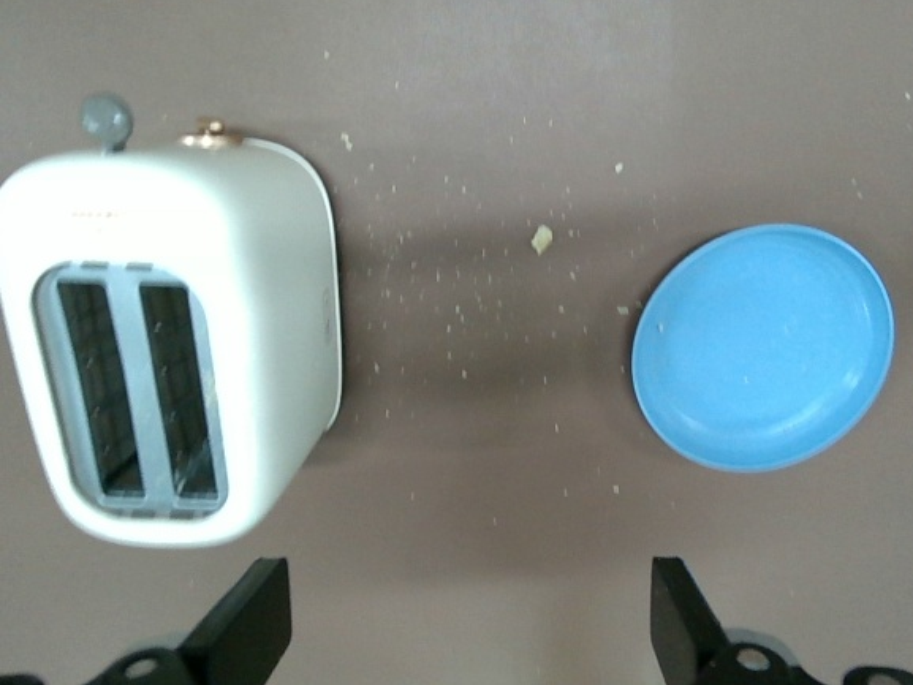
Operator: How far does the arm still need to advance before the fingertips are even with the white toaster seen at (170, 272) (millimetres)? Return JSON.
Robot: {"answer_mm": 148}
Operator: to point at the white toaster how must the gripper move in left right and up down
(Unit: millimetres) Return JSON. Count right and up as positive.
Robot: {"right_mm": -161, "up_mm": 83}
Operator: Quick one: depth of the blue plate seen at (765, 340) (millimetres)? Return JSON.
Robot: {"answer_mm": 480}
